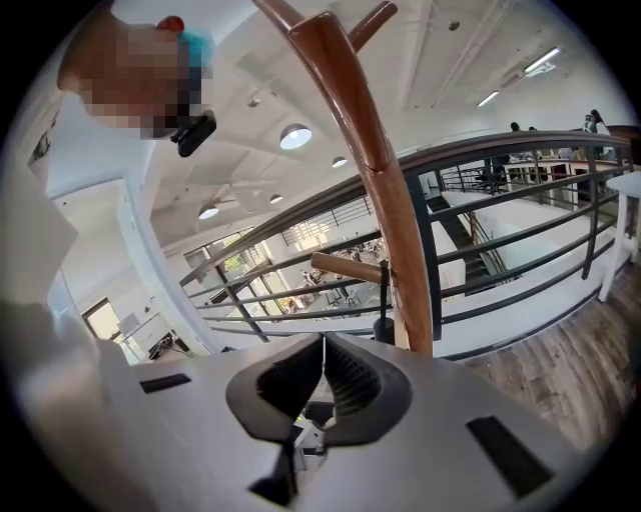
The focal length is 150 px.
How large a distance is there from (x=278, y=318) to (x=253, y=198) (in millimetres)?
5416

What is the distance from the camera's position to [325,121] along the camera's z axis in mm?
3730

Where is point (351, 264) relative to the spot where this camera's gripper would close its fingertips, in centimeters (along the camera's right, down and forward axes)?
(3.4, -4.7, 4.4)

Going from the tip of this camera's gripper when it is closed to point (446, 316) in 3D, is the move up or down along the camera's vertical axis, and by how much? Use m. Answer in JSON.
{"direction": "down", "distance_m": 0.263}

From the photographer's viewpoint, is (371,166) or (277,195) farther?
(277,195)

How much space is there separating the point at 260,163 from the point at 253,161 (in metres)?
0.325

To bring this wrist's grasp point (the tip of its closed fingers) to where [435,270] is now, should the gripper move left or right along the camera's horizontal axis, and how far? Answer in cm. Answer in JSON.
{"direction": "right", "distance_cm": 46.8}

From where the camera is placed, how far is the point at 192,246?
3.934 m

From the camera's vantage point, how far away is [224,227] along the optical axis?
4.913 meters

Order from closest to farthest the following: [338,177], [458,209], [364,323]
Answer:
[458,209]
[364,323]
[338,177]

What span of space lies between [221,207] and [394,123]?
668.6cm

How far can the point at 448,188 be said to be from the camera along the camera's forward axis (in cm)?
444.2

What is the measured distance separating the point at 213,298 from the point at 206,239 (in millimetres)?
2016

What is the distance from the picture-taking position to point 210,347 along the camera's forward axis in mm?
1413

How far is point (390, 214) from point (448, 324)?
0.937 meters

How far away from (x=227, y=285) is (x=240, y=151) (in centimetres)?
404.5

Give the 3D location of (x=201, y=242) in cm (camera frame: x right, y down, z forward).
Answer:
(-407.3, -52.2, 420.9)

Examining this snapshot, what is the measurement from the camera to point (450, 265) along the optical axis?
9.360 ft

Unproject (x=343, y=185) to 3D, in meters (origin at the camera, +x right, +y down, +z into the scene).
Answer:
(0.072, -0.284, 0.554)

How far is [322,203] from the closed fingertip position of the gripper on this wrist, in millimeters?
572

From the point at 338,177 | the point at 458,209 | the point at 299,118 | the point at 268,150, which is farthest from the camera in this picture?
the point at 338,177

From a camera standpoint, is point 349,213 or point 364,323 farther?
point 349,213

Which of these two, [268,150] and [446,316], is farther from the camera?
[268,150]

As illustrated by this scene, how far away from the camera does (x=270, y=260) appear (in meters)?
6.884

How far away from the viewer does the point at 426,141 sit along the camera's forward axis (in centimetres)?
429.4

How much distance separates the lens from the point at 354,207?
605.8 cm

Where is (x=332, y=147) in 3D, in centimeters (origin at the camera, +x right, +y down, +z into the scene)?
(28.1, -423.5, 502.4)
